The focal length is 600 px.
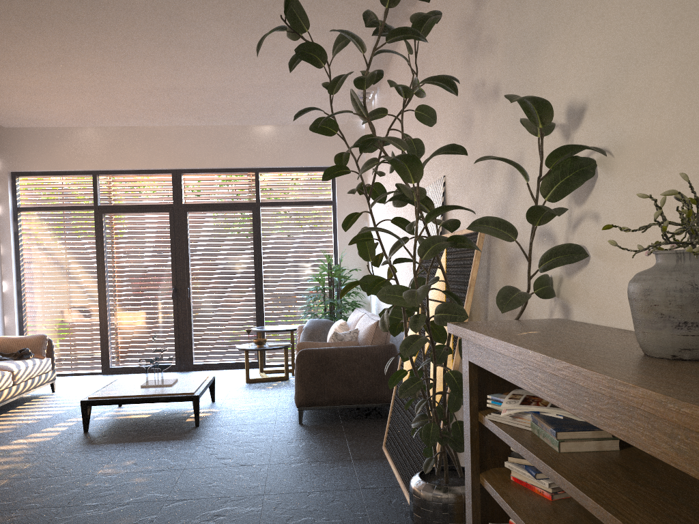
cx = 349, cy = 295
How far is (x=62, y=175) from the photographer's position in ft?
28.1

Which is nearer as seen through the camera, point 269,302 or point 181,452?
point 181,452

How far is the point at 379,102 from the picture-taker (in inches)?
282

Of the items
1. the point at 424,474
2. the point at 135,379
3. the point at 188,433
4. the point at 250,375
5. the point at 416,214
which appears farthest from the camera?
the point at 250,375

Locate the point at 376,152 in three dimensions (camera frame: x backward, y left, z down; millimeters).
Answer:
(-7607, -339, -1798)

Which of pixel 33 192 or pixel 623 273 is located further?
pixel 33 192

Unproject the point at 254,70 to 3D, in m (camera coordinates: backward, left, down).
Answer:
(-6.07, 0.96, -2.26)

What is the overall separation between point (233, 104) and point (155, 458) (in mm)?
4408

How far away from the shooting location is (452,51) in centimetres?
387

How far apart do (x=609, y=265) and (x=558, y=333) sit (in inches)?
13.8

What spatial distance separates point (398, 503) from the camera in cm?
357

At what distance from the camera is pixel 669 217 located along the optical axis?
66.1 inches

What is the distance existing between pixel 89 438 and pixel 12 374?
1.75 meters

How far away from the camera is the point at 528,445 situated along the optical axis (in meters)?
1.79

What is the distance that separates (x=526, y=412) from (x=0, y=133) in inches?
344

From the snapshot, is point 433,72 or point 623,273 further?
point 433,72

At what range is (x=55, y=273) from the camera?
8.64m

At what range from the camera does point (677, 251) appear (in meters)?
1.28

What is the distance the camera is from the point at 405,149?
2.42 metres

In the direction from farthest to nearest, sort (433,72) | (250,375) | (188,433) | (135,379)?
(250,375)
(135,379)
(188,433)
(433,72)

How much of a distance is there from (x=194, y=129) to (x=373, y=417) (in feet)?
16.9

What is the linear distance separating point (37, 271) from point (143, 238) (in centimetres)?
155

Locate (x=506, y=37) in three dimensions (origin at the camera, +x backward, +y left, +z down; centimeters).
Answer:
(-289, -75, -123)
